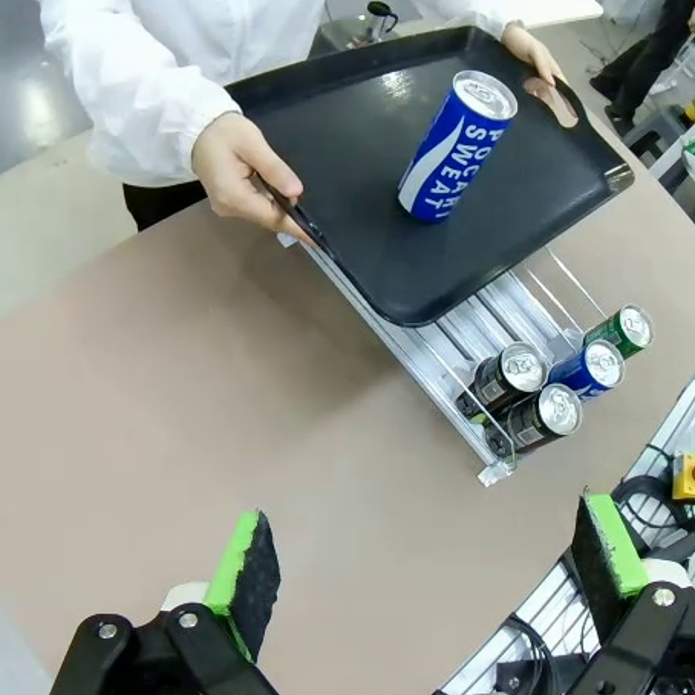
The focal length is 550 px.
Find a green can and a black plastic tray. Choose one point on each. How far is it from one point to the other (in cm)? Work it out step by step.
Green can: at (629, 329), depth ~ 56.4 cm
Black plastic tray: at (346, 115), depth ~ 52.7 cm
Offset in the image plane ~ 37.5 cm
Depth offset = 56.4 - 52.7 = 3.7 cm
Distance = sqrt(offset in the image plane**2 + depth offset**2) = sqrt(37.5**2 + 3.7**2) = 37.7 cm
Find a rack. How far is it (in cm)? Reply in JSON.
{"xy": [513, 309], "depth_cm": 69.7}
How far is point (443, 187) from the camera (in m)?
0.463
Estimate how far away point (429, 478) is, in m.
0.590
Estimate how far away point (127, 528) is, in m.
0.480
